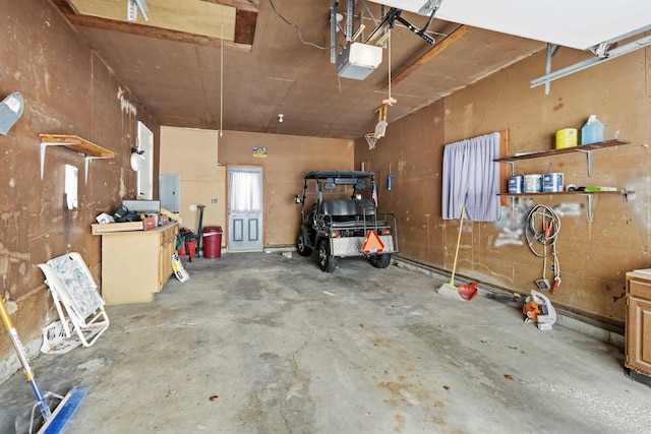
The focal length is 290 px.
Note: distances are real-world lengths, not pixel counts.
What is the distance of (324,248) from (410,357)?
10.4 feet

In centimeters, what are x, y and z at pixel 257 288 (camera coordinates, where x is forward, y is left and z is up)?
(434, 103, -108)

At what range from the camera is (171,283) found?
4473mm

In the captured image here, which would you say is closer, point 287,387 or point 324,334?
point 287,387

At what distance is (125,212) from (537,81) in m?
5.23

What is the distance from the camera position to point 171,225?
4.50m

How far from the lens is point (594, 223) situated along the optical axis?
2943mm

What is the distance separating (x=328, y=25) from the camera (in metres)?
2.97

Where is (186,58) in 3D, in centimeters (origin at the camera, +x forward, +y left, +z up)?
(365, 177, 203)

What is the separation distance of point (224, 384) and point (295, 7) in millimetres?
3236

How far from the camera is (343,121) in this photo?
6.42 m

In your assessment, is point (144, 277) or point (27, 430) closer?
point (27, 430)

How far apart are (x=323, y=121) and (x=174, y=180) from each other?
3.86m

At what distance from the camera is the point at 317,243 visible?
18.9ft

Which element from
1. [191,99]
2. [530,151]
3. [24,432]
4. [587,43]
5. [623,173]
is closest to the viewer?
[24,432]

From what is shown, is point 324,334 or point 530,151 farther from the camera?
point 530,151

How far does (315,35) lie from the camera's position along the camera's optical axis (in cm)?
312

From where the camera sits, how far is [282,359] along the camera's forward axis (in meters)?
2.33

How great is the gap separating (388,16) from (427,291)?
137 inches

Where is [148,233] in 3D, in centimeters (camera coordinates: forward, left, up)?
(358, 222, -20)

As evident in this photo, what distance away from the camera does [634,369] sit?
2.12 m

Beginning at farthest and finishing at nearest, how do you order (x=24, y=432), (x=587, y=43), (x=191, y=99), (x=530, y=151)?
(x=191, y=99)
(x=530, y=151)
(x=587, y=43)
(x=24, y=432)

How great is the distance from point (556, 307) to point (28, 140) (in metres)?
5.30
